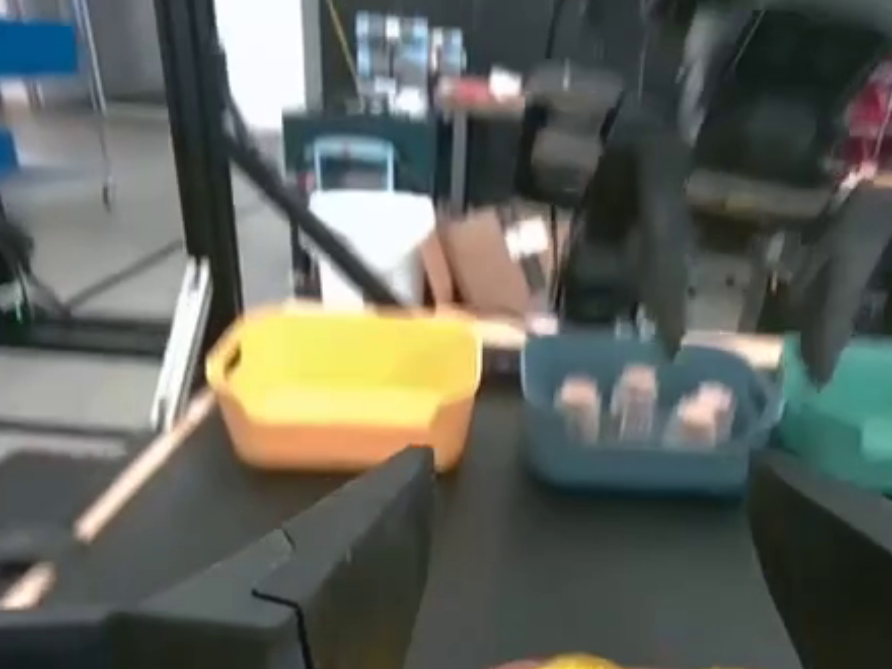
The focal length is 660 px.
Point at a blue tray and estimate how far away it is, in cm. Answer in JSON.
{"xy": [631, 469], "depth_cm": 50.9}
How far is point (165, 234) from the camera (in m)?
3.464
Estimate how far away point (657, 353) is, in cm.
61.2
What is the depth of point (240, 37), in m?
4.316
